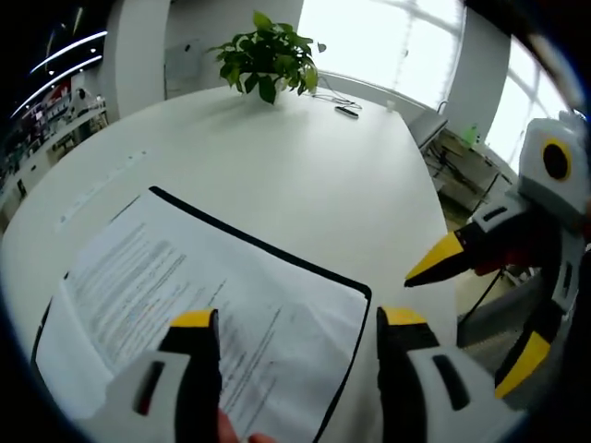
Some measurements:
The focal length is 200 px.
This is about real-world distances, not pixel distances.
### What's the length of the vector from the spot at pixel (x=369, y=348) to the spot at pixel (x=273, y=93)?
642 mm

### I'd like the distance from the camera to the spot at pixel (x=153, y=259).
149 mm

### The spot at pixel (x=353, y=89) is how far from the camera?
1697 mm

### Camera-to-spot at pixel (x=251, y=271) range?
162 mm

